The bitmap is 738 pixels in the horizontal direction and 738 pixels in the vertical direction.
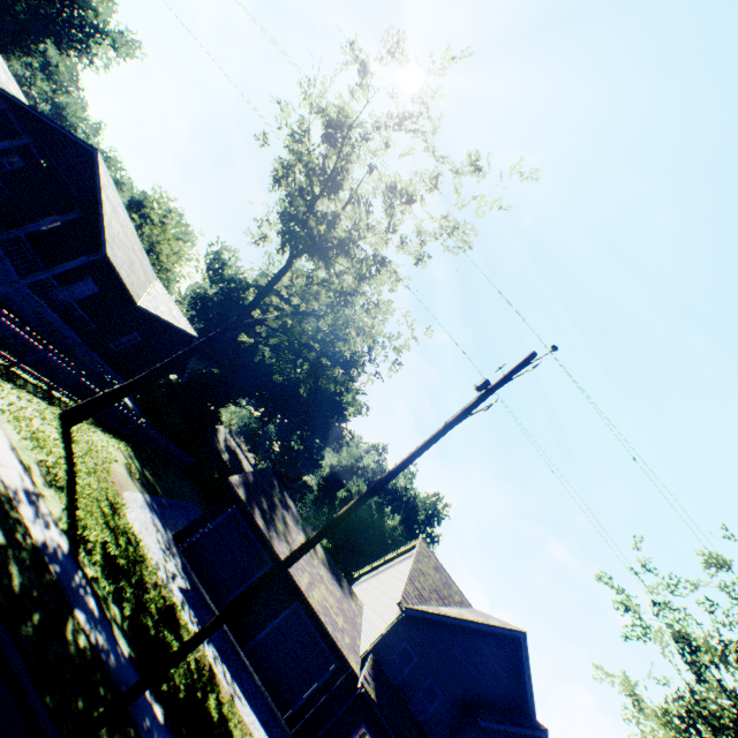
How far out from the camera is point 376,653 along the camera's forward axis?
18.0m

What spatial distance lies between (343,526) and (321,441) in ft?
96.6

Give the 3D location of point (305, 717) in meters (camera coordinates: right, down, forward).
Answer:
(-2.85, 15.51, 16.41)

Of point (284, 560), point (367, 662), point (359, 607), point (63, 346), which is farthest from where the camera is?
point (359, 607)

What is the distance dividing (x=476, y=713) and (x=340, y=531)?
33.0 m

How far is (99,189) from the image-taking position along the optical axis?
17.3 m

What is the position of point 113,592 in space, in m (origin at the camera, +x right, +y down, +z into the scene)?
(-6.49, 5.67, 9.38)

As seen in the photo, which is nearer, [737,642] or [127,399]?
[737,642]

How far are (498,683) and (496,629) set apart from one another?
247 cm

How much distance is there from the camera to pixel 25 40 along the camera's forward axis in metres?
64.4

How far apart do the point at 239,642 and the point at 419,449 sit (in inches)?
600

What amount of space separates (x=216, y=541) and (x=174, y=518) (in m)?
4.12

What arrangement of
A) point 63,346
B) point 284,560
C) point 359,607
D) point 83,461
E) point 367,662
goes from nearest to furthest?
point 284,560
point 83,461
point 367,662
point 63,346
point 359,607

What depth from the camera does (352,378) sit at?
49.6 meters

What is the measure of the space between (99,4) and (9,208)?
76.6 meters

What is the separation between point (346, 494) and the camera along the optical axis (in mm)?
51594

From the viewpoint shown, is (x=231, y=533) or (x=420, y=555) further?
(x=420, y=555)

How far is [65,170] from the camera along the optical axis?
58.5 feet

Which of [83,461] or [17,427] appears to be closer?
[17,427]

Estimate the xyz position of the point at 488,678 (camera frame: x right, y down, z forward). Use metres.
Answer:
(6.09, 15.81, 18.84)

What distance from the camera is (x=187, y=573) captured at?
16359 millimetres

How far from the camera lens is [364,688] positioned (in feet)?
53.9

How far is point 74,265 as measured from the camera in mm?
16359
